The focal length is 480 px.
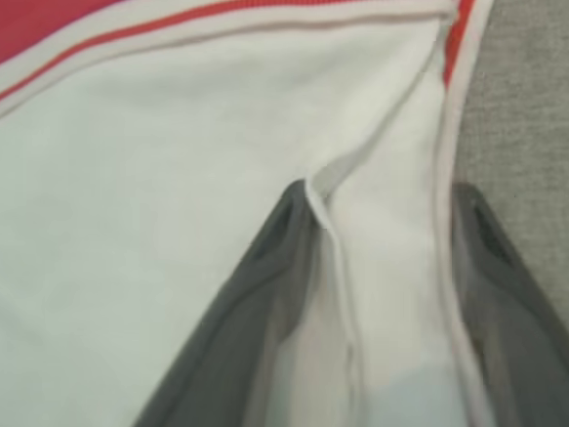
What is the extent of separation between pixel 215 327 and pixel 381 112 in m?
0.05

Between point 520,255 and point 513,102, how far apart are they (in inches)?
1.39

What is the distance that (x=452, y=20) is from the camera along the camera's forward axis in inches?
3.94

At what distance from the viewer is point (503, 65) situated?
0.10 m

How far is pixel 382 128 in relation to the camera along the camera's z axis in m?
0.10

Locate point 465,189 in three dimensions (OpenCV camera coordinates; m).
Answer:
(0.035, -0.005, 0.089)

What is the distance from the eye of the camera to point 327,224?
0.315ft

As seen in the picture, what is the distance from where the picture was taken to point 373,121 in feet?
0.32

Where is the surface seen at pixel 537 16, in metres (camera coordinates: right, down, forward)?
(0.056, -0.045, 0.096)

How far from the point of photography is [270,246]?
9.1 cm

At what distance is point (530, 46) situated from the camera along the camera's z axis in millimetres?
95

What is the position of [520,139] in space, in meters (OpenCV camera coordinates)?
(0.047, -0.015, 0.089)

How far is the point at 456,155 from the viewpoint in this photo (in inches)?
3.72

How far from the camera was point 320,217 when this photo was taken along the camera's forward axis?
96mm
